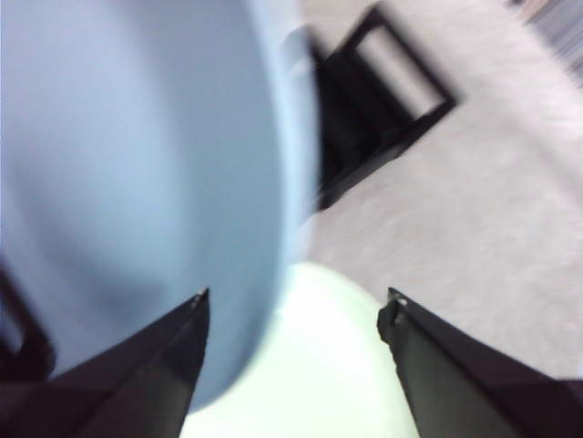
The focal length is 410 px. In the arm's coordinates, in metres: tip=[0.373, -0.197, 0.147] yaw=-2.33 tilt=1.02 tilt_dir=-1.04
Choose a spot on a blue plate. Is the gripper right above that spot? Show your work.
Blue plate: at (137, 182)
Going straight down, the gripper lands at: (201, 392)
Offset right in the image ~ -0.057 m
Offset up in the image ~ 0.048 m
Image right, in the arm's axes = (cos(yaw), sin(yaw)) = (cos(-2.33), sin(-2.33)) = (-0.688, -0.725)
Image up, in the arm's axes = (-sin(yaw), cos(yaw)) = (0.725, -0.688)
Move = offset right * image right + offset up * image up = -0.057 * (-0.688, -0.725) + 0.048 * (0.725, -0.688) = (0.074, 0.008) m
Goal = tip + move = (0.373, -0.197) + (0.074, 0.008) = (0.447, -0.189) m
Distance to move = sqrt(0.074**2 + 0.008**2) = 0.074 m
Lined up (within 0.02 m)? 0.074 >= 0.02, so no
